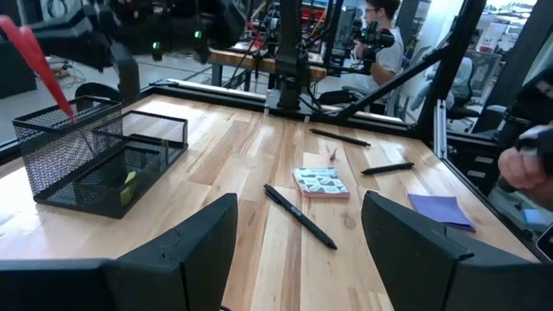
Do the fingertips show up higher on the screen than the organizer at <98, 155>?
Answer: no
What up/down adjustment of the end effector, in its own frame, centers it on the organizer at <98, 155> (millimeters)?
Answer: 62 millimeters down
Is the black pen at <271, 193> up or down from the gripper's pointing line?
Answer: down
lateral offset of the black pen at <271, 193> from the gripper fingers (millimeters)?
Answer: 20 millimeters left
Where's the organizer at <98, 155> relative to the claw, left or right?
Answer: left
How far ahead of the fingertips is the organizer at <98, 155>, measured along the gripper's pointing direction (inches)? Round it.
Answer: 9 inches
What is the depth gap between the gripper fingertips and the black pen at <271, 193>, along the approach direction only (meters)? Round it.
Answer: 0.25 meters
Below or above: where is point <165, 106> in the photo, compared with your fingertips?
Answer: above
